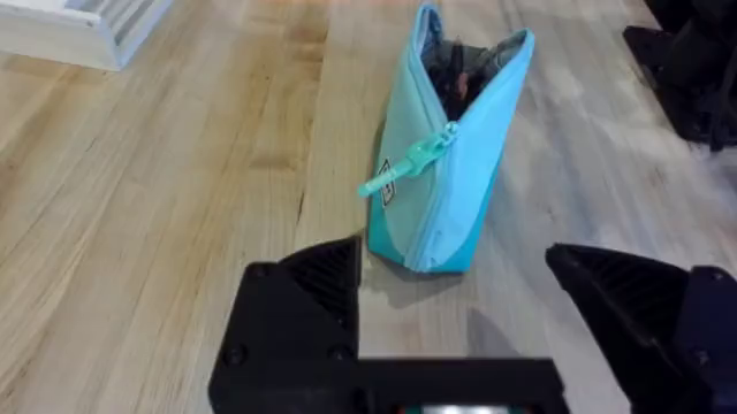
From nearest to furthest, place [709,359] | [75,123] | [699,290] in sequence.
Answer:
[709,359], [699,290], [75,123]

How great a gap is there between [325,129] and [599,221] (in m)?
0.252

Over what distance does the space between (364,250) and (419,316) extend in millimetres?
63

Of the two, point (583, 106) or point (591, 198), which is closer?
point (591, 198)

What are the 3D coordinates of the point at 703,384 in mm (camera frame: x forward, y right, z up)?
(140, 112, -58)

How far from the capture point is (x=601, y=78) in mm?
486

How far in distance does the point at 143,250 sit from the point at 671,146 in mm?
500

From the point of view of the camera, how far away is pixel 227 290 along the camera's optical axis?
28.1cm

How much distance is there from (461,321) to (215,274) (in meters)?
0.172

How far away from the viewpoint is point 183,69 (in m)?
0.399

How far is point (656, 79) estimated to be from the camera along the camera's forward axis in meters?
0.486

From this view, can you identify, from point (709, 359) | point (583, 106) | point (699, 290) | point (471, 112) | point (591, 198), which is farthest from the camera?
point (583, 106)

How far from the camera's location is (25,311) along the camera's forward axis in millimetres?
257

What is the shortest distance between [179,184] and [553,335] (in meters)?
0.297

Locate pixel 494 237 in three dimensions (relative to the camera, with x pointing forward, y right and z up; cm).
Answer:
(33.5, 10.3, -2.1)

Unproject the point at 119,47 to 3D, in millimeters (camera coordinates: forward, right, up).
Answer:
(378, -222, 148)

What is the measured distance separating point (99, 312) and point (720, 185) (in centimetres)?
54.0

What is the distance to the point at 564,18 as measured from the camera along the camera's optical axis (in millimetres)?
556

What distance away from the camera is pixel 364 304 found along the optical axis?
0.944 ft

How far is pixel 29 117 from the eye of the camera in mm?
342

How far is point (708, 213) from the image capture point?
1.260 feet

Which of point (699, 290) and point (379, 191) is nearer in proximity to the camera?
point (699, 290)

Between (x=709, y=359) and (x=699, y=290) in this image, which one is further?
(x=699, y=290)
